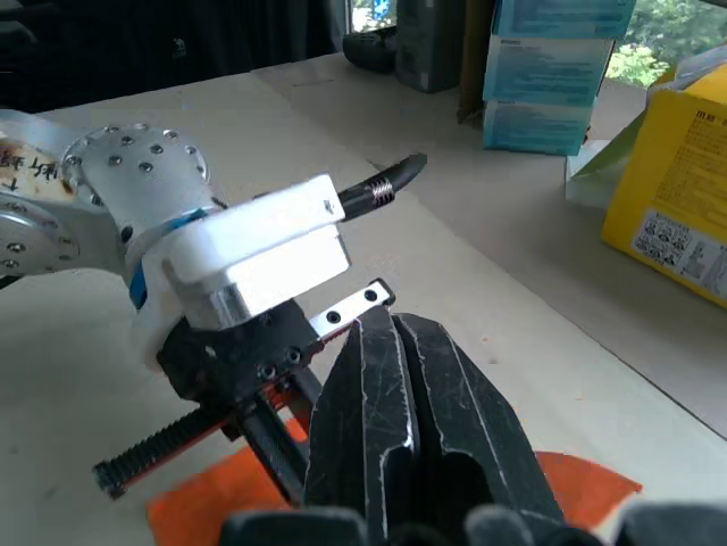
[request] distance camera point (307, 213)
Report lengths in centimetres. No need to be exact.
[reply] 13
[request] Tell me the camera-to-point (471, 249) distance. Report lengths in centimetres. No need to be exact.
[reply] 32
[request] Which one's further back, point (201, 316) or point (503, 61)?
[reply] point (503, 61)
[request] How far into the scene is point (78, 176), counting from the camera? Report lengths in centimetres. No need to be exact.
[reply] 17
